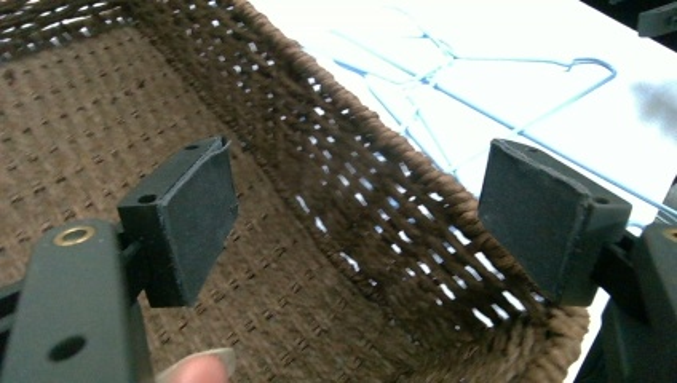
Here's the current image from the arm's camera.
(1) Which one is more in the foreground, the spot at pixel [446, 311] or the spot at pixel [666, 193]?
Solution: spot at pixel [446, 311]
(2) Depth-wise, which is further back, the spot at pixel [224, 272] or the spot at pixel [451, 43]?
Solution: spot at pixel [451, 43]
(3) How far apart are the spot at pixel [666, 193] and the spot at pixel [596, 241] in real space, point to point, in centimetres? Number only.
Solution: 34.4
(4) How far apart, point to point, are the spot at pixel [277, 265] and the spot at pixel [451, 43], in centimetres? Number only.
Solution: 31.5
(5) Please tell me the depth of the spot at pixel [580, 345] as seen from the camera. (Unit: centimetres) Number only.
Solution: 9.9
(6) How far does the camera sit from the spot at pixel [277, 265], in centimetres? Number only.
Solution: 21.4
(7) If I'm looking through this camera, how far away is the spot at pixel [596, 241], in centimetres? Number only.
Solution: 7.4
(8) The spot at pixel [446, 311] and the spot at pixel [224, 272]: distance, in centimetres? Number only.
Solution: 12.7
